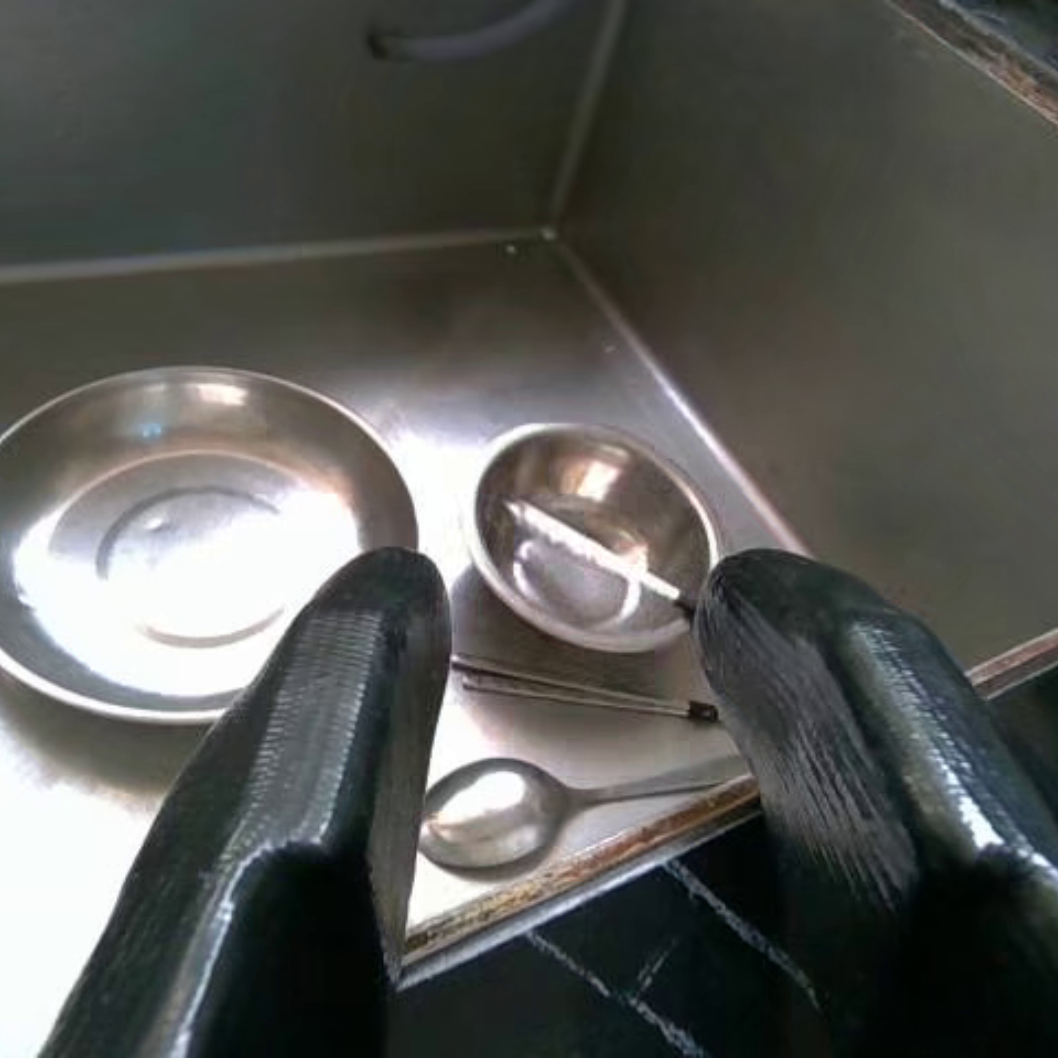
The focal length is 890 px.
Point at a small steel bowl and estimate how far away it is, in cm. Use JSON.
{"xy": [148, 527], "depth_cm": 38.5}
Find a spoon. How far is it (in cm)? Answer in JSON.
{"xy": [497, 814], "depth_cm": 35.1}
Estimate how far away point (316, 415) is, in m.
0.42
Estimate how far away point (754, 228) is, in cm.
44.4
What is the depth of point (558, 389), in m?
0.51
